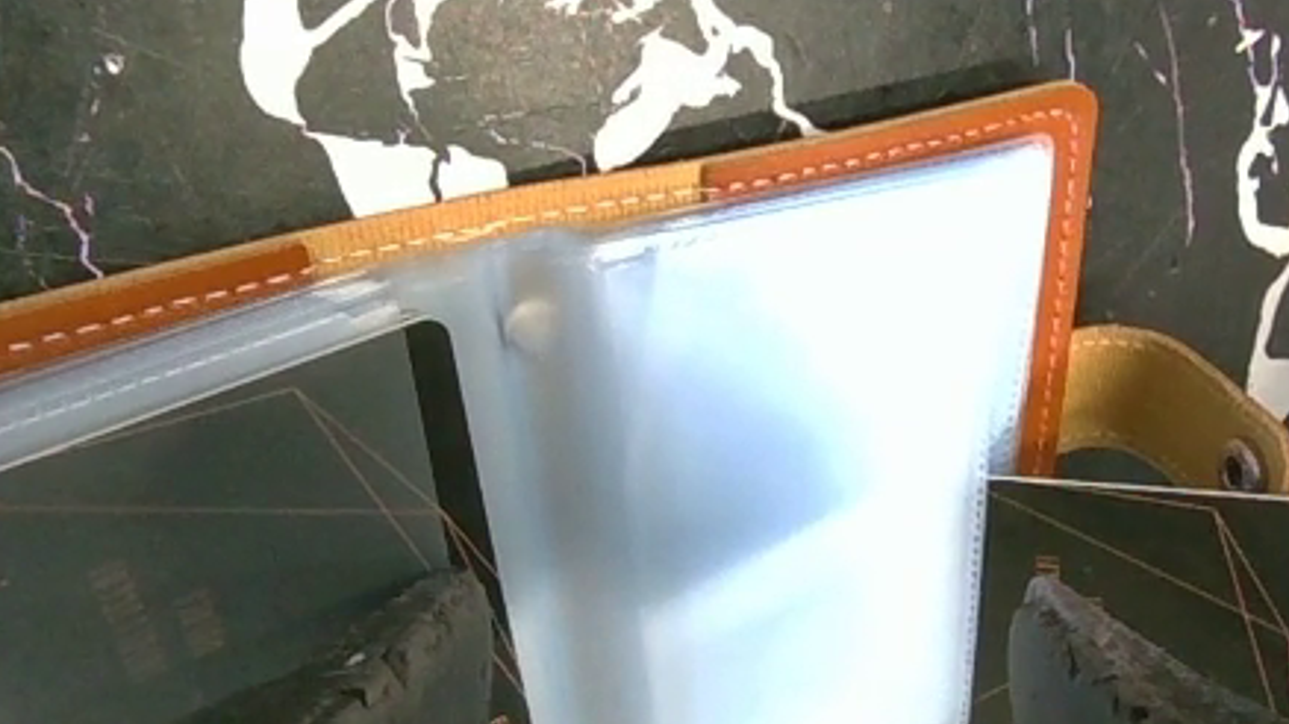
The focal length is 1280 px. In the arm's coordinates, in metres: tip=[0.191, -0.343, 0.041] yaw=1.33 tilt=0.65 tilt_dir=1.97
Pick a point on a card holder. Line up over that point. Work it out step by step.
Card holder: at (754, 331)
Spot straight below the gripper: (692, 541)
Error right in the picture ≈ 0.009 m
Error up in the picture ≈ 0.027 m
Picture right, in the arm's axes = (cos(yaw), sin(yaw)) = (cos(1.33), sin(1.33)) = (0.238, 0.971)
Picture up, in the arm's axes = (-sin(yaw), cos(yaw)) = (-0.971, 0.238)
Move = error right * picture right + error up * picture up = 0.009 * (0.238, 0.971) + 0.027 * (-0.971, 0.238) = (-0.024, 0.015) m
Target = tip + move = (0.191, -0.343) + (-0.024, 0.015) = (0.167, -0.328) m
Distance to move = sqrt((-0.024)^2 + 0.015^2) = 0.028 m
Lined up before the move (within 0.02 m)? 0.028 >= 0.02, so no
